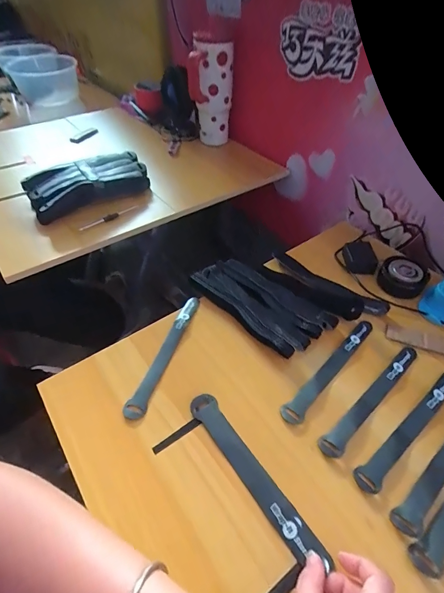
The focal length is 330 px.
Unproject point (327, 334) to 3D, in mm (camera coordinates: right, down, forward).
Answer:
(151, 54, 468)

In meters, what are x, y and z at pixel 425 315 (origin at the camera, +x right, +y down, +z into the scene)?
(0.317, 0.030, 0.512)

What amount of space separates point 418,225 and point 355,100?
0.288m

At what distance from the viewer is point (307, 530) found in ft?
0.995

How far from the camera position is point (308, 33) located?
0.741 metres

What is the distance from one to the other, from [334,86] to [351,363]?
0.624 m

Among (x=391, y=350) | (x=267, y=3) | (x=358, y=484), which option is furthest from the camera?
(x=267, y=3)

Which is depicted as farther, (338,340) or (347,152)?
(347,152)

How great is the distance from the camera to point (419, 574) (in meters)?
0.288

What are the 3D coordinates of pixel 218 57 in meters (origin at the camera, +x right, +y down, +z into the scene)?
(-0.010, -0.682, 0.938)

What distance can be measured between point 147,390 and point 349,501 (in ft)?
0.820

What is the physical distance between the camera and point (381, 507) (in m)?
0.325

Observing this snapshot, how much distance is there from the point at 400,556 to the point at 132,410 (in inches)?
11.79

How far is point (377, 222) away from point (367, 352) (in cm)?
35.5

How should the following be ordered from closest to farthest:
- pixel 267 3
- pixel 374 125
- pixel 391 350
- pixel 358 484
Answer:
pixel 358 484 < pixel 391 350 < pixel 374 125 < pixel 267 3

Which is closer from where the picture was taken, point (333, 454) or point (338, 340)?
point (333, 454)

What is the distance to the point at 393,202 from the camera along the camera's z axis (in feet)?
2.177

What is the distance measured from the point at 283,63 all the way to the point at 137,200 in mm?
563

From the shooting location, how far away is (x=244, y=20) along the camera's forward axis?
2.983 feet

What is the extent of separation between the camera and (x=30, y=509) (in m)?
0.221

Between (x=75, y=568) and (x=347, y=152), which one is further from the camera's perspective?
(x=347, y=152)

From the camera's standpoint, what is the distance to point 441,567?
0.289 meters

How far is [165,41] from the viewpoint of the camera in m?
1.416
